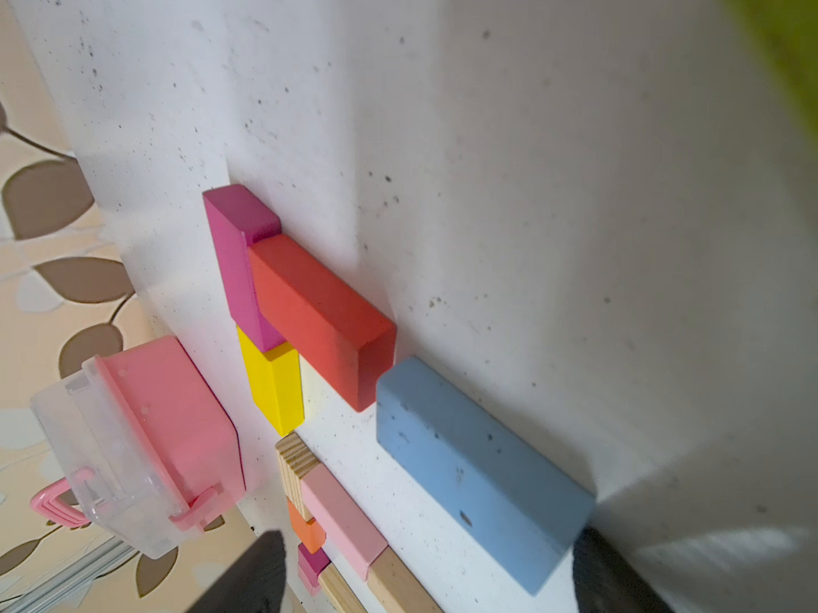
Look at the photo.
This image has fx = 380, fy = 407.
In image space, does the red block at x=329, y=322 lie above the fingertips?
yes
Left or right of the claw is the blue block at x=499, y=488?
right
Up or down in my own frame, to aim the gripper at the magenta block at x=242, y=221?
up
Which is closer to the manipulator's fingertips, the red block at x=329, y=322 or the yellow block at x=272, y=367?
the red block
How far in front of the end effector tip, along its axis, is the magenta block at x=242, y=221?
2.9 inches
